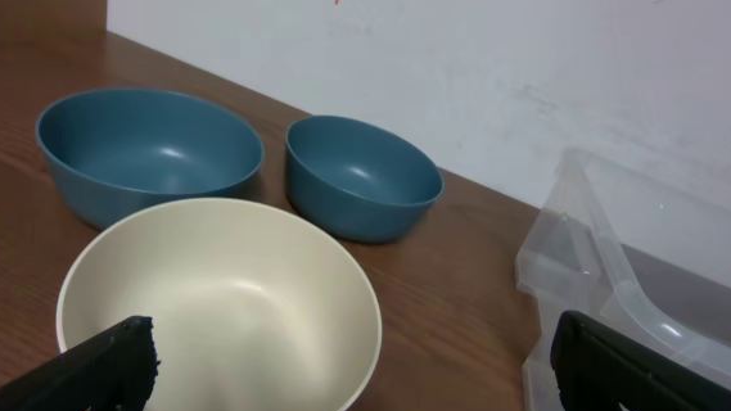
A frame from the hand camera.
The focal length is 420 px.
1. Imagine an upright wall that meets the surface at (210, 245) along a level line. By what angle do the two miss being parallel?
approximately 24 degrees
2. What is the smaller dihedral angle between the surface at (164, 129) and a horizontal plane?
approximately 73 degrees
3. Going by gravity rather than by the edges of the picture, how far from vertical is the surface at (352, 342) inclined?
approximately 19 degrees
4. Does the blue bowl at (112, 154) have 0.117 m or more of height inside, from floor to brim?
no
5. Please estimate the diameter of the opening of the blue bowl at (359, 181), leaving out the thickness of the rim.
approximately 0.154 m
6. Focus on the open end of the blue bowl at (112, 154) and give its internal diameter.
approximately 0.152 m
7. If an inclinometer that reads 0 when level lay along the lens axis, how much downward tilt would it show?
approximately 32 degrees
